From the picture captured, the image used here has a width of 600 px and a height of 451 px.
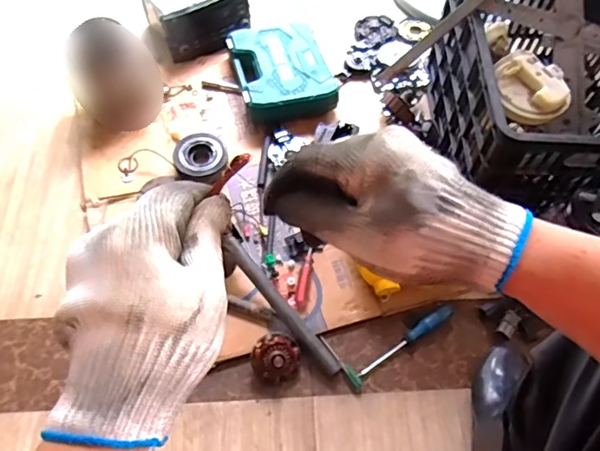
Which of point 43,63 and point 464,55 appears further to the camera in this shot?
point 43,63

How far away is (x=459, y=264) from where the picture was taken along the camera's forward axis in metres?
0.259

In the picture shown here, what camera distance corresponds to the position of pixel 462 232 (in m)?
0.256

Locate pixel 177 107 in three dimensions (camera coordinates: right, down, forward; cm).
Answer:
(-26.8, -25.8, 108.3)

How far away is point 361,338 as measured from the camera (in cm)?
84.6

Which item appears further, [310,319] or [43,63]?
[43,63]

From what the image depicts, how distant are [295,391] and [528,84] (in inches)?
24.00

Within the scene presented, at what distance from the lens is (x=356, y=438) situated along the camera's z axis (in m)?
0.757

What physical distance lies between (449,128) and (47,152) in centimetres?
81.8

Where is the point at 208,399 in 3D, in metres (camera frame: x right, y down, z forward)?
(-0.144, 0.274, 0.782)

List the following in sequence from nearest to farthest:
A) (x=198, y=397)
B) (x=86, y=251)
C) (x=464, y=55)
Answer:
(x=86, y=251), (x=198, y=397), (x=464, y=55)

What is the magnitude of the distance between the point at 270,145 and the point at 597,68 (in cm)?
70.1

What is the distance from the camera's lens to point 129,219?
0.241m

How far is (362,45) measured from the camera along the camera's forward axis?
1157 millimetres

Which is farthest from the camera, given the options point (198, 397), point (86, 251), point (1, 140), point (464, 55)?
point (1, 140)

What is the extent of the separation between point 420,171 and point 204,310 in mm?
130

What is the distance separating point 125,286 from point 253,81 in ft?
2.839

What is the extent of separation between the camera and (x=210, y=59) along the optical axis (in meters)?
1.151

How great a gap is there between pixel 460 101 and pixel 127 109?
0.678 meters

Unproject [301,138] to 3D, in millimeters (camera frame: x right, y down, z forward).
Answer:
(3, -177, 1008)

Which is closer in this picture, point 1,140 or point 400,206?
point 400,206

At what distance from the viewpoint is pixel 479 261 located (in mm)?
258

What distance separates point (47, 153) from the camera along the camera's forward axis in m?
1.028
